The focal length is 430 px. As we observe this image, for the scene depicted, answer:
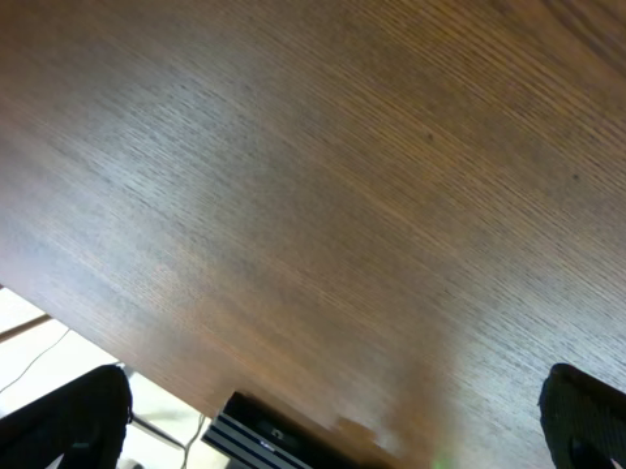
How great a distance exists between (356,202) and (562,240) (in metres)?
0.102

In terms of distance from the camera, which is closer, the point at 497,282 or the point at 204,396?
the point at 497,282

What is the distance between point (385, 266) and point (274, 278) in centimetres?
7.3

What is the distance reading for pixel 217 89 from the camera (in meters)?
0.220

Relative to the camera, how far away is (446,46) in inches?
6.78

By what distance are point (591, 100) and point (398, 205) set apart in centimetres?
9.5

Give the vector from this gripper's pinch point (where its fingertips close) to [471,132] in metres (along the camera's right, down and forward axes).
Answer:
(0.066, -0.080, 0.091)

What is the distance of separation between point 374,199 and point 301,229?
0.048 meters

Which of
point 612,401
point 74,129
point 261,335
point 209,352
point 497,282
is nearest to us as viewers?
point 612,401

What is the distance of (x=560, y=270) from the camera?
0.202m

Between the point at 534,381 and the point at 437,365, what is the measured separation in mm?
56

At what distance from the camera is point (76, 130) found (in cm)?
26.6

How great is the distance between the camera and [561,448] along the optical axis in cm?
8.6

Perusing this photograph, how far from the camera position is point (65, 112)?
262mm

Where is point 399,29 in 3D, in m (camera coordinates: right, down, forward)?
(0.037, -0.086, 0.175)

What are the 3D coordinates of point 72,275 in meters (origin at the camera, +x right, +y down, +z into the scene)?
(-0.188, 0.032, 0.343)

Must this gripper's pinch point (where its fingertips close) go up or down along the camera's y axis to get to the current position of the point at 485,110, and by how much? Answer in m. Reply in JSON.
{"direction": "up", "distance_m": 0.088}

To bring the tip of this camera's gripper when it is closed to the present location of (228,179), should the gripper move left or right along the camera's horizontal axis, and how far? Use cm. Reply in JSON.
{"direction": "left", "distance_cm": 5.3}

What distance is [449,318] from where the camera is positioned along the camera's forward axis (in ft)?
0.786

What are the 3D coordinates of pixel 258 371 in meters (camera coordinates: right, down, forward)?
(-0.041, 0.105, 0.325)

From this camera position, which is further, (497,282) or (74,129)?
(74,129)

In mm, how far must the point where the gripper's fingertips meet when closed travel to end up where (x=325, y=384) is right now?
224

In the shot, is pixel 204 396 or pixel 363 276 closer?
pixel 363 276

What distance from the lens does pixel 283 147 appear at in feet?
0.730

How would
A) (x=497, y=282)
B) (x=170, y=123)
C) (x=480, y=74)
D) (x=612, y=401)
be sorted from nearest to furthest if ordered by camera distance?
(x=612, y=401) → (x=480, y=74) → (x=497, y=282) → (x=170, y=123)

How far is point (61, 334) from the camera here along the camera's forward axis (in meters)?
1.577

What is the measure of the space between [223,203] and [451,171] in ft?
0.434
